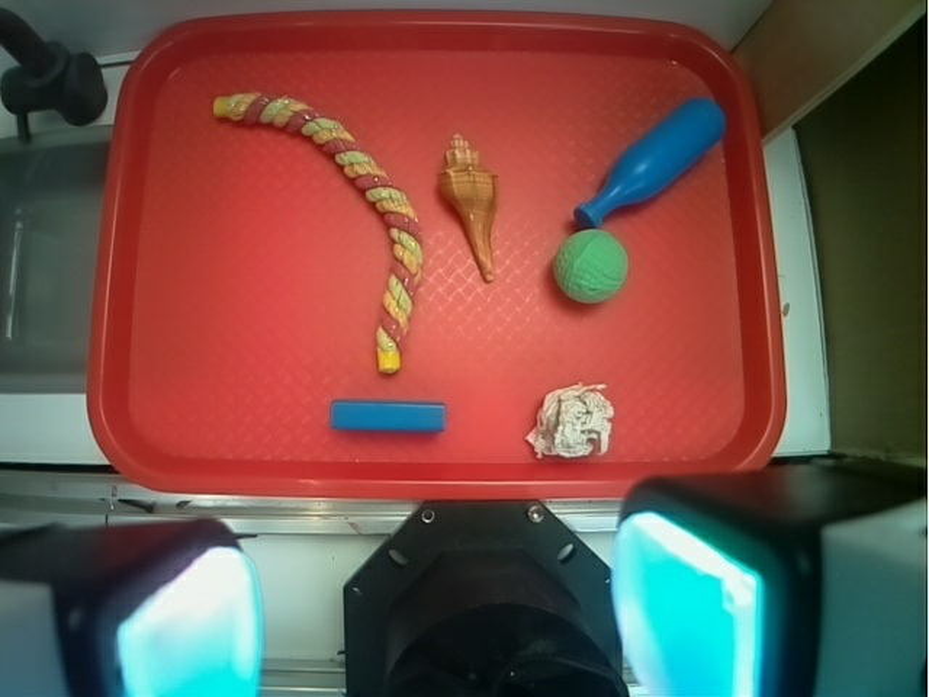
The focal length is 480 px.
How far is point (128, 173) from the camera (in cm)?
29.1
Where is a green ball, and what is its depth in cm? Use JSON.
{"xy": [591, 265], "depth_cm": 26.2}
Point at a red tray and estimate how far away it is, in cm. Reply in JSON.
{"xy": [161, 437], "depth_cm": 28.3}
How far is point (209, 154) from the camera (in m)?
0.30
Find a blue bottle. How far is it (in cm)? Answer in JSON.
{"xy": [653, 161], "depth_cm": 27.8}
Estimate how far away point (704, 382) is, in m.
0.30
